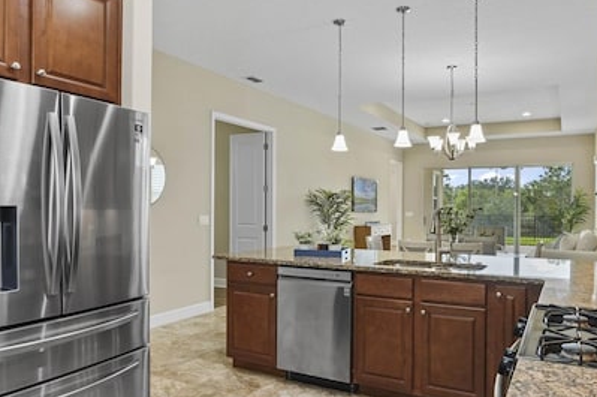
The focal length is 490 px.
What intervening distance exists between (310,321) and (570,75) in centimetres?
459

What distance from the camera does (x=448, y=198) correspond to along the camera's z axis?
1072 cm

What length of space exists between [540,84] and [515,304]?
4.65 metres

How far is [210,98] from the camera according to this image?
19.0 ft

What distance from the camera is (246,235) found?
7.01 meters

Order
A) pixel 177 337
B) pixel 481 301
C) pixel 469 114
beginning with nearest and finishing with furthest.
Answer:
pixel 481 301, pixel 177 337, pixel 469 114

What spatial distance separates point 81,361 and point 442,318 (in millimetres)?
1875

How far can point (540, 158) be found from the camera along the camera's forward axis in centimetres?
958

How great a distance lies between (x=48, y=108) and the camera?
6.21ft

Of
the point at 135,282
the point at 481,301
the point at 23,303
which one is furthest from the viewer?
the point at 481,301

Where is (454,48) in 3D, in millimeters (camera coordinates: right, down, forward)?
(1618, -1548, 4909)

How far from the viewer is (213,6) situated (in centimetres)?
404

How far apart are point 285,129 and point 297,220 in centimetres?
136

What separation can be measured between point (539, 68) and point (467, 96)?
1681 millimetres

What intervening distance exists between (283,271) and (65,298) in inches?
65.4

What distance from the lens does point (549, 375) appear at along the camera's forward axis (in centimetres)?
105

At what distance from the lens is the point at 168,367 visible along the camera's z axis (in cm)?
378

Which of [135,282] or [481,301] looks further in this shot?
[481,301]

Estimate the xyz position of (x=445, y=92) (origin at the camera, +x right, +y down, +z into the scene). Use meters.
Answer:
(2.13, -1.53, 6.85)

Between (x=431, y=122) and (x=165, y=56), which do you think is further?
(x=431, y=122)

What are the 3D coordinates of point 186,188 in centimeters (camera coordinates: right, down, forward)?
(-120, -11, 544)

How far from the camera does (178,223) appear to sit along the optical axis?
17.6 ft

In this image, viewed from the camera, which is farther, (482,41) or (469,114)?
(469,114)
